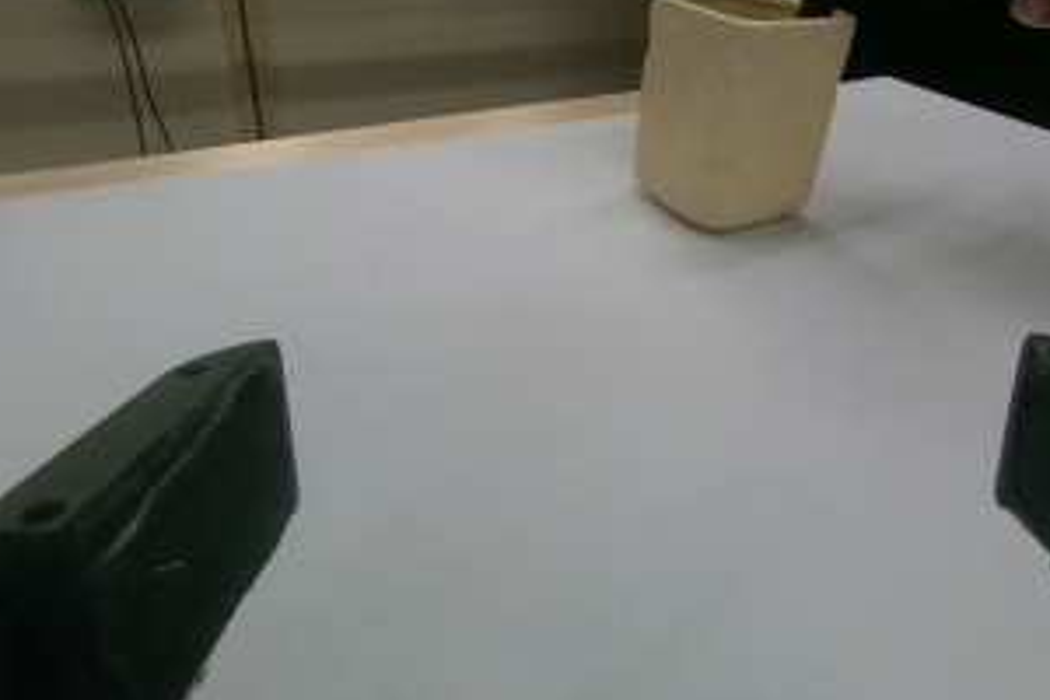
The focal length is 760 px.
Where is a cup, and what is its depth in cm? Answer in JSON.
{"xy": [743, 68], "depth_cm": 34.9}
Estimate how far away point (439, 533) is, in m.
0.222
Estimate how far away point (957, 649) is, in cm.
20.2
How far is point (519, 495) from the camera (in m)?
0.237
